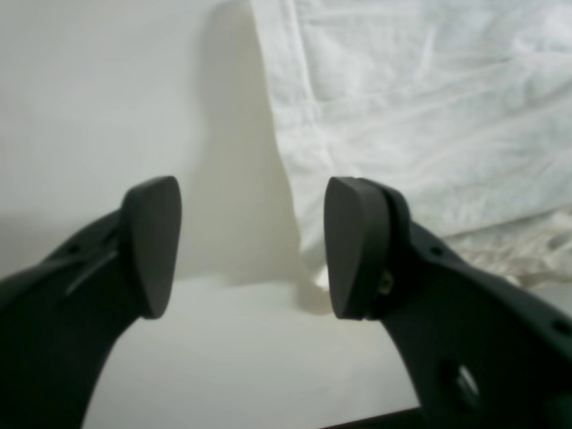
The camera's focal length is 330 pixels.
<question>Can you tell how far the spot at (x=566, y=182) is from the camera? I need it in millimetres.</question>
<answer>152</answer>
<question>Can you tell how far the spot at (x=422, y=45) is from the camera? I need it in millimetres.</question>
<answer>172</answer>
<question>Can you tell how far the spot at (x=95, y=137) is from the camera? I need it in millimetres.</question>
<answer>182</answer>
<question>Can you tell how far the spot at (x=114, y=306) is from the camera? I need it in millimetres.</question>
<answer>78</answer>
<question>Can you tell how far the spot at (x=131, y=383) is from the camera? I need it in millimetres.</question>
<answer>214</answer>
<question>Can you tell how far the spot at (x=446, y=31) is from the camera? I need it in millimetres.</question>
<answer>172</answer>
